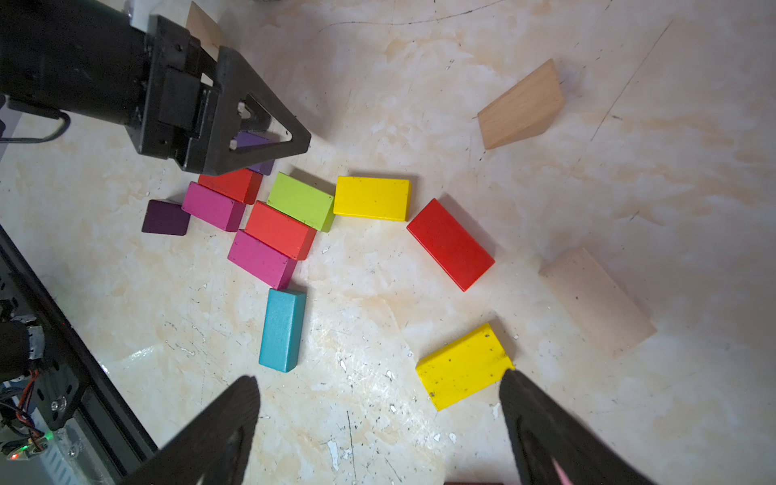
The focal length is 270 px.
jaw tip to the red block at <450, 243> distance: 12cm
jaw tip to the yellow block at <462, 364> distance: 12cm
